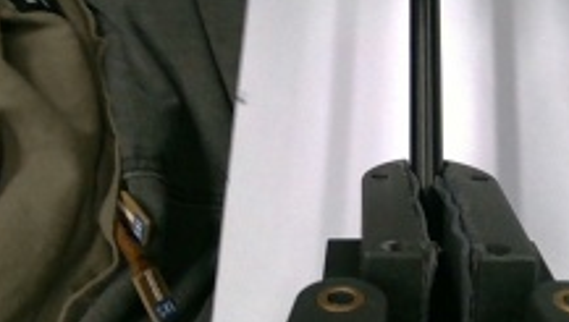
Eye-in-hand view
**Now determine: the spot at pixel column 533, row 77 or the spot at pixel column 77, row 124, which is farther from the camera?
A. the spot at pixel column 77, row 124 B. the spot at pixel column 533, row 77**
A

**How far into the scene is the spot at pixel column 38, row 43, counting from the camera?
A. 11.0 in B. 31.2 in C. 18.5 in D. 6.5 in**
A

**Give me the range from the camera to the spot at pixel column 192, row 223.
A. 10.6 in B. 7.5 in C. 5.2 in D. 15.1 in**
A

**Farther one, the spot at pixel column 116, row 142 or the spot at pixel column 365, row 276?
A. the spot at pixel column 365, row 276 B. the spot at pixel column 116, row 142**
B

